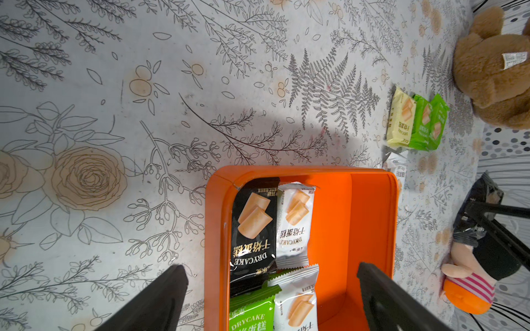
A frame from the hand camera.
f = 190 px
> The pale yellow packet at (403, 104) left of the hand?
1. No 2. Yes
1.
> Which way in the image, up or down, should the robot move the orange plastic storage box at (356, 194) to put it at the pale yellow packet at (403, 104)?
1. down 2. up
2.
> For a robot that picked up the green cookie packet at (440, 108), which way would it carry it to reach the orange plastic storage box at (356, 194), left or right in the frame?
1. right 2. left
2.
> On the screen, to get to the orange plastic storage box at (356, 194), which vertical direction does the green cookie packet at (440, 108) need to take?
1. down 2. up
1.
> i'm wondering: would 50 centimeters forward leave the fingertips short of the pale yellow packet at (403, 104)?
1. Yes 2. No
2.
